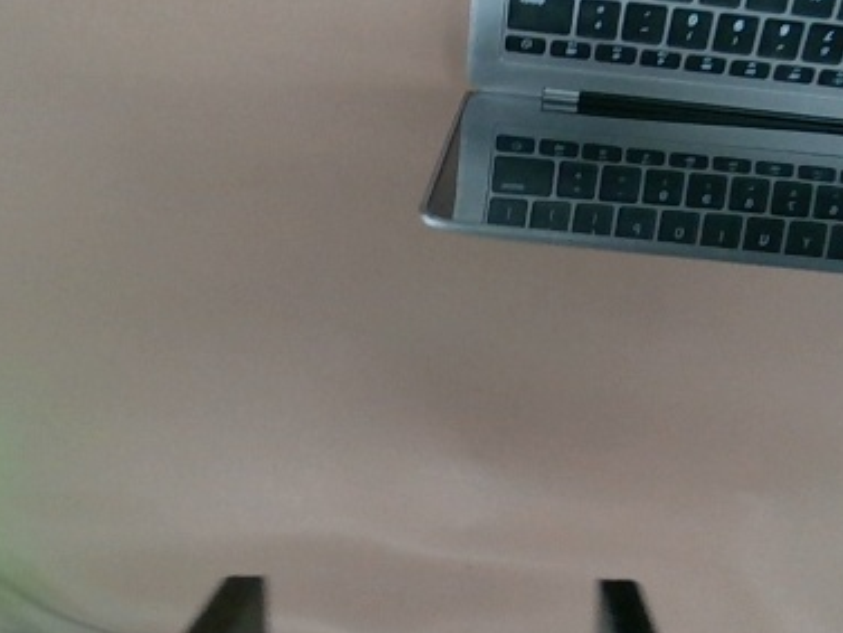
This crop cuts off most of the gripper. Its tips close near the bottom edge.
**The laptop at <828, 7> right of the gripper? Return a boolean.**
True

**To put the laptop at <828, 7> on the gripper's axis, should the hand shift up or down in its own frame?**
Up

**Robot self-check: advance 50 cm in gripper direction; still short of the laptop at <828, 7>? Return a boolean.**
False

